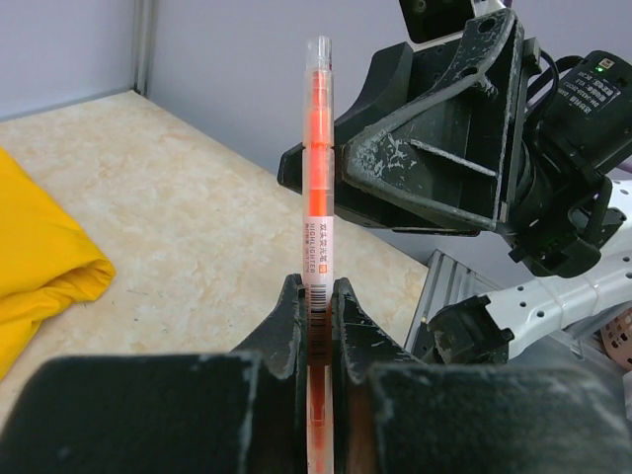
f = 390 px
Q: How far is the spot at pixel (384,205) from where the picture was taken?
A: I'd estimate 7.6 inches.
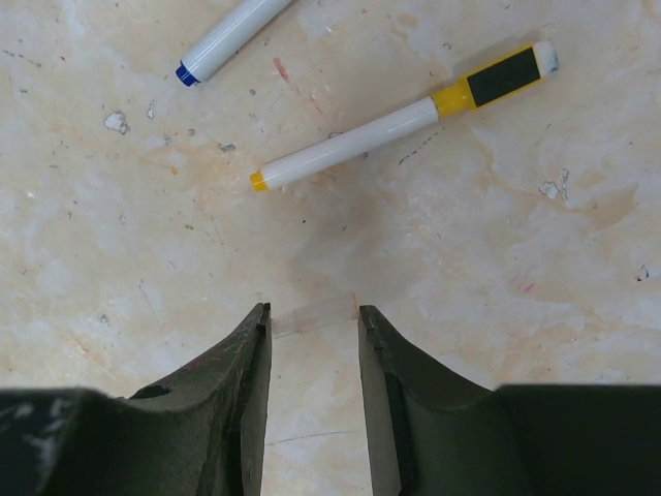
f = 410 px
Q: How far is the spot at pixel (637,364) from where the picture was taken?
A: I'd estimate 7.3 inches.
